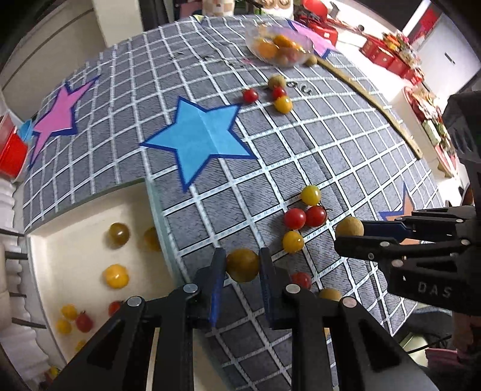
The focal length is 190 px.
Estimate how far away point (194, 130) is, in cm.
20.1
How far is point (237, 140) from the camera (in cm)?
20.3
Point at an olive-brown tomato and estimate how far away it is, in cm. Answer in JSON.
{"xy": [242, 265], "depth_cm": 11.0}
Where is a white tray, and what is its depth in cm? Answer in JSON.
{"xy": [90, 210], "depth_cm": 15.2}
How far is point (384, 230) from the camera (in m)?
0.125
